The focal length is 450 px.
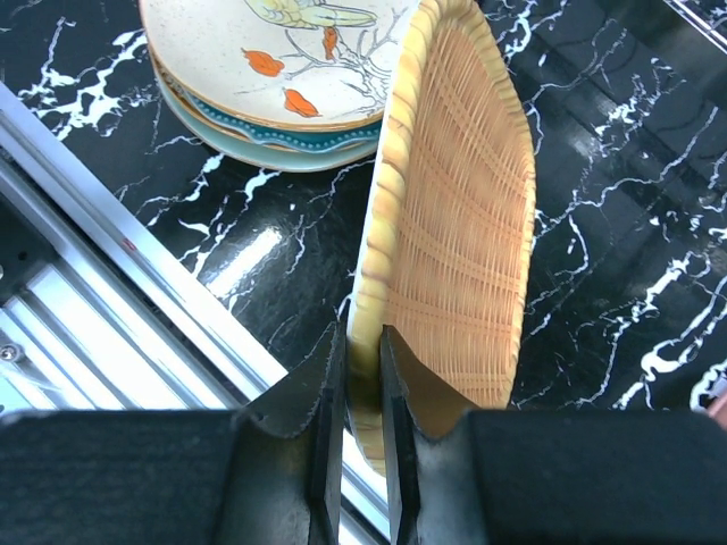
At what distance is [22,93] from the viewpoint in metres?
0.314

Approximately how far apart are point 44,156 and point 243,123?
0.523ft

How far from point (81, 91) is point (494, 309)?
322mm

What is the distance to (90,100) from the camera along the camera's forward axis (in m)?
0.315

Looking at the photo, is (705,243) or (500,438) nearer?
(500,438)

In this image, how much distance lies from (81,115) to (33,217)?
79mm

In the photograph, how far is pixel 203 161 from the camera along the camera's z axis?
12.29 inches

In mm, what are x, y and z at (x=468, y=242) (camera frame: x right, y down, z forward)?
(48, -17, 211)

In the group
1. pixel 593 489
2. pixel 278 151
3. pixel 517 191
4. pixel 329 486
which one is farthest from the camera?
pixel 278 151

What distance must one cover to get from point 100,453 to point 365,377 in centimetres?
10.2

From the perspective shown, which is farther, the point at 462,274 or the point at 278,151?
the point at 278,151

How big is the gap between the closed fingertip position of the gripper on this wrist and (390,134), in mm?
65

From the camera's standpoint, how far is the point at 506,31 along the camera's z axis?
0.330 metres

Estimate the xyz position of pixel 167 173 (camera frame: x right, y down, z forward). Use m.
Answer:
(-0.141, -0.073, 0.311)

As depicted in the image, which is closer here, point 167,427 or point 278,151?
point 167,427

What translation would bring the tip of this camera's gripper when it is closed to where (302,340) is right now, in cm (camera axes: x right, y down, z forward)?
(-4.2, 2.3, 15.1)

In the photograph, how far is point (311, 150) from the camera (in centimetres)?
27.1

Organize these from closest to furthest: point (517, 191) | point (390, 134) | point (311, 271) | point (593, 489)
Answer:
point (593, 489) → point (390, 134) → point (517, 191) → point (311, 271)

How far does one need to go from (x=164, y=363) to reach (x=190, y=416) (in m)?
0.291

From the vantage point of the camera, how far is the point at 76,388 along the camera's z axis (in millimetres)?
290

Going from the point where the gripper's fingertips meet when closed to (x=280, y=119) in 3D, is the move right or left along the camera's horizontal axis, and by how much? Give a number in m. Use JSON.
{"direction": "left", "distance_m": 0.050}

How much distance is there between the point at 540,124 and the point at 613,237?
97mm

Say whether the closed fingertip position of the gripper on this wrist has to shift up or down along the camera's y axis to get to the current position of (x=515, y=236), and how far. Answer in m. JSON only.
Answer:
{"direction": "up", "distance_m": 0.042}

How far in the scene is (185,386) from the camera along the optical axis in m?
0.294

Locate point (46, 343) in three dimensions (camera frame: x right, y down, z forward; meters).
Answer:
(-0.214, 0.044, 0.293)

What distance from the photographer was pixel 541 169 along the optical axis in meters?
0.318

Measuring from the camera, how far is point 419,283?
0.585 feet
